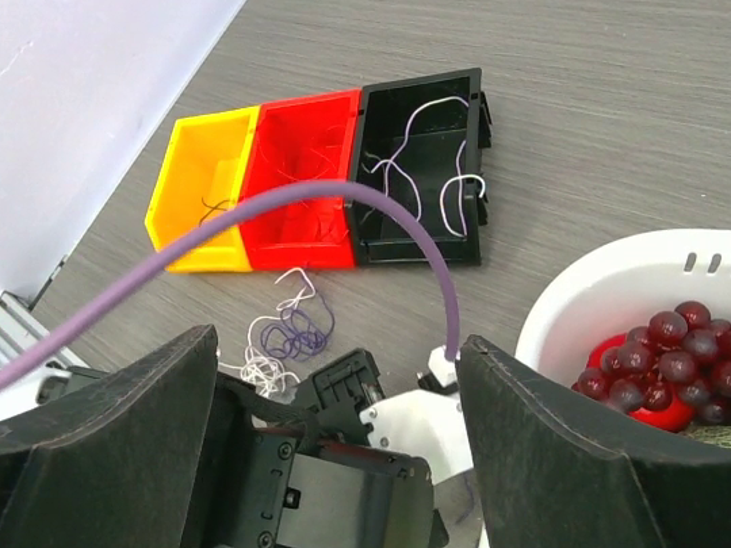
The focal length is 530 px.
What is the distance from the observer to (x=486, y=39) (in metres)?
0.61

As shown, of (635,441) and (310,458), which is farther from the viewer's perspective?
(310,458)

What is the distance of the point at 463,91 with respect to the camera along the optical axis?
1.687ft

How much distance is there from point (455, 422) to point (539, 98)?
39.1 centimetres

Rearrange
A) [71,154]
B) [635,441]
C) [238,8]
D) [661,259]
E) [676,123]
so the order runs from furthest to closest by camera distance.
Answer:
[238,8] → [71,154] → [676,123] → [661,259] → [635,441]

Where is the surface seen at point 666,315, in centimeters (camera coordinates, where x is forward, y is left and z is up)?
(33.4, -18.7, -2.6)

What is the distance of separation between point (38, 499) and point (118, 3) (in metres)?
0.83

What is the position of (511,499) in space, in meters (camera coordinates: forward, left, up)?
(0.104, -0.028, -0.044)

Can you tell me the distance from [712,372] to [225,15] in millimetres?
820

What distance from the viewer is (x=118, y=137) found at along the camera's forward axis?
31.03 inches

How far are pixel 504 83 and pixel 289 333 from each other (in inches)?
13.90

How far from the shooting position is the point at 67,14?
673 millimetres

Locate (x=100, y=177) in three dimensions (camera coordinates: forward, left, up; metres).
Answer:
(0.784, 0.401, 0.145)

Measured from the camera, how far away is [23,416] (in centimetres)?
8.5

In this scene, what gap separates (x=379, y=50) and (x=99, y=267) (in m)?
0.46

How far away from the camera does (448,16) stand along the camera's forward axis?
0.64 m

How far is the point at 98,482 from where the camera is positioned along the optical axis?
0.08 metres

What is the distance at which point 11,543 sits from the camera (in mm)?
59

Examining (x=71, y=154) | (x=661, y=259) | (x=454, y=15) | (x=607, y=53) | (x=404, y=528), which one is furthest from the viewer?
(x=71, y=154)

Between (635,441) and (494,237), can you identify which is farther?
(494,237)

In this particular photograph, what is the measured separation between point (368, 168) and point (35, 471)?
1.594 feet

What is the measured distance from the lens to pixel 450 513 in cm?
43.0
